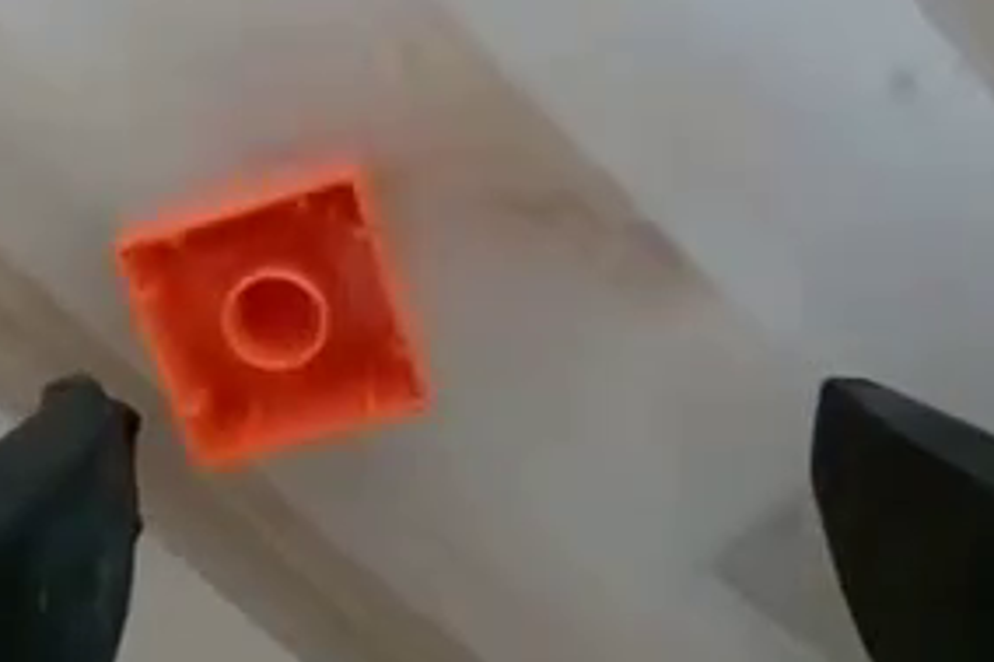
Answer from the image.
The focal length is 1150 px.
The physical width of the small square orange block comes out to 3.5 cm.
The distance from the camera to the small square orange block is 16.0 cm.
